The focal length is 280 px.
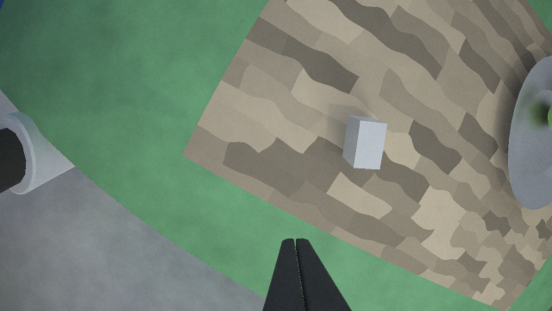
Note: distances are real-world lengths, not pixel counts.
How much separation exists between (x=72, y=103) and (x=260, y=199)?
0.659 feet

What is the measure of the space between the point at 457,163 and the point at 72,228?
0.50m

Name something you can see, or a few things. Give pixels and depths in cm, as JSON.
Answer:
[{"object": "block", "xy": [364, 142], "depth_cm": 19.9}, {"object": "plate", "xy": [532, 139], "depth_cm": 23.3}]

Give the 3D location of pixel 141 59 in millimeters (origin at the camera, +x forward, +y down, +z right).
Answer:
(210, -81, -113)

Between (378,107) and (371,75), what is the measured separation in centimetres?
2.8

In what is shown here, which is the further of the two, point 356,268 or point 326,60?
point 356,268

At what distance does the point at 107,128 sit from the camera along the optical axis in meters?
0.22

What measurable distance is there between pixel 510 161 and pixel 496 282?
20.4 cm

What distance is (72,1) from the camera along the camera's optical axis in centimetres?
19.0

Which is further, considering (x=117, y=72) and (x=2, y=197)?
(x=2, y=197)

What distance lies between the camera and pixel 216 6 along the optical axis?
20.1 centimetres

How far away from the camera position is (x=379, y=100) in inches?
8.83

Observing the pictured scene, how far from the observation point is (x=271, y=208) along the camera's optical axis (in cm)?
24.7

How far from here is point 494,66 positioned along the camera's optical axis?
8.50 inches

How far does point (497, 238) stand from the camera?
0.886ft

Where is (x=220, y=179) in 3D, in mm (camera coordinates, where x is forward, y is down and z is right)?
(239, 20, -48)

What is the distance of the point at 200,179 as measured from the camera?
23.8cm

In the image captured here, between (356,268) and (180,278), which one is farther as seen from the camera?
(180,278)
